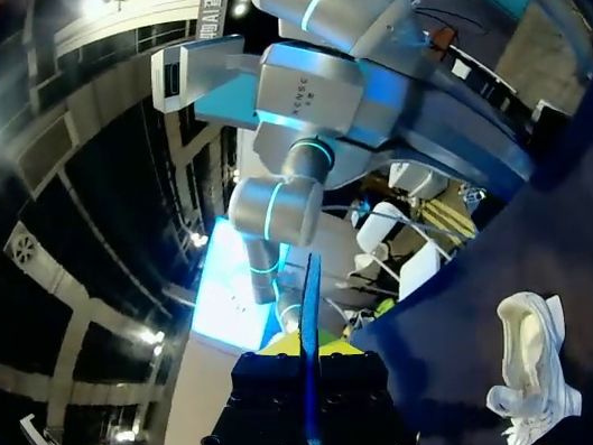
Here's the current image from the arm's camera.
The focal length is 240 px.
Camera-wise, the surface at x=187, y=225 or the surface at x=133, y=263, which is closer? Use a full sentence.
Checking the surface at x=187, y=225 against the surface at x=133, y=263, the one with less depth is the surface at x=133, y=263.

Does the surface at x=238, y=47 appear closer to the camera than the surface at x=184, y=104 in this picture? Yes or no?
no

Which is nearer to the camera, would you say: the surface at x=142, y=240 or the surface at x=446, y=183? Use a full sentence.
In the comparison between the surface at x=142, y=240 and the surface at x=446, y=183, the closer to the camera is the surface at x=446, y=183.

i need the depth for the surface at x=325, y=232
Report lengths in m. Use a full sentence.
The distance from the camera to the surface at x=325, y=232 comes out to 2.74 metres.

Kindly provide the distance between the surface at x=184, y=104 and the surface at x=325, y=232. Report lengths in m. Use a full sentence.
The straight-line distance between the surface at x=184, y=104 and the surface at x=325, y=232 is 2.35 metres.

I'd like to know the distance between the surface at x=238, y=47 and the surface at x=446, y=183. Report lengths in m. Use a full sentence.
In the real scene, the surface at x=238, y=47 and the surface at x=446, y=183 are separated by 1.98 metres, point to point.

